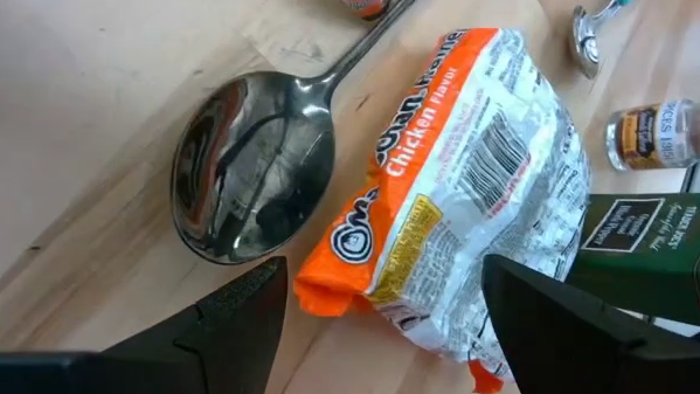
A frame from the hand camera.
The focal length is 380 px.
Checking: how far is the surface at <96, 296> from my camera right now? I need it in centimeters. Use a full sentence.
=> The distance from the camera to the surface at <96, 296> is 9.9 centimeters.
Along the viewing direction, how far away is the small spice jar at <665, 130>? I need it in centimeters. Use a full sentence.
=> Along the camera's viewing axis, the small spice jar at <665, 130> is 21.6 centimeters out.
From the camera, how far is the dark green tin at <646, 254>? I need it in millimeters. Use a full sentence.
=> Measured from the camera, the dark green tin at <646, 254> is 154 millimeters away.
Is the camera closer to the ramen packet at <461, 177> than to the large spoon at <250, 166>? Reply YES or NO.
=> NO
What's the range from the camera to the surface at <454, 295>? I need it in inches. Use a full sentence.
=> The range from the camera to the surface at <454, 295> is 4.9 inches.
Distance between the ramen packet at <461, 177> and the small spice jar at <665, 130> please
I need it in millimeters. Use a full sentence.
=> Taking depth into account, the ramen packet at <461, 177> and the small spice jar at <665, 130> are 181 millimeters apart.
